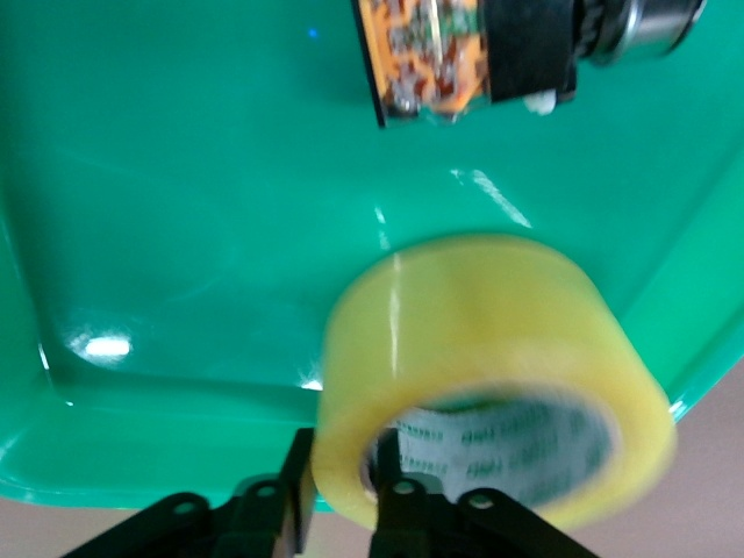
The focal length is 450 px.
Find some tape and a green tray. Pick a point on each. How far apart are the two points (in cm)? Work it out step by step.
Tape: pixel (479, 345), depth ≈ 11.2 cm
Green tray: pixel (202, 177), depth ≈ 12.8 cm
Gap in the image plane ≈ 8.8 cm
Depth gap = 12.8 − 11.2 = 1.6 cm
Straight-line distance = √(gap in the image plane² + depth gap²) = √(8.8² + 1.6²) = 8.9 cm
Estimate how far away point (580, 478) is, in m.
0.149
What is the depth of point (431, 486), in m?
0.136
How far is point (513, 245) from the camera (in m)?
0.147
